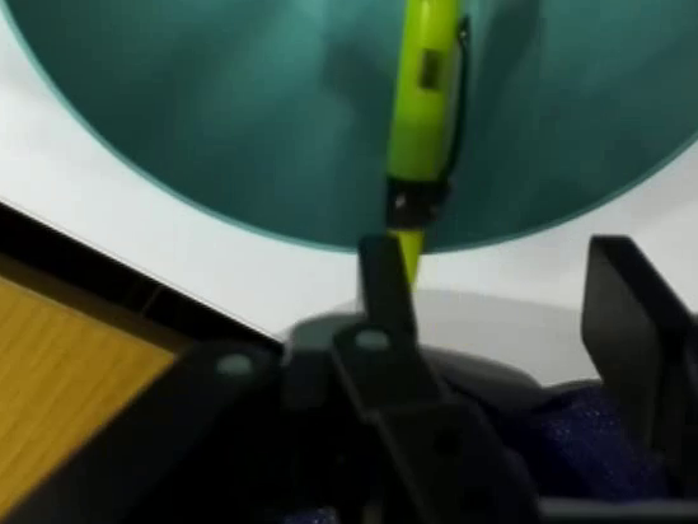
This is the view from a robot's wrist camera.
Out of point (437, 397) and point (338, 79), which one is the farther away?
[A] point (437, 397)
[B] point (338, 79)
[B]
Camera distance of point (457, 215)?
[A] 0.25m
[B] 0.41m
[A]
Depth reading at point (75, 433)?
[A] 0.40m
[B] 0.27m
[A]
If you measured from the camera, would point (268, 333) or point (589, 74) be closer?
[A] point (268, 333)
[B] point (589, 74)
[B]
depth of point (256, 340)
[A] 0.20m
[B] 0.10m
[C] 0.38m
[C]
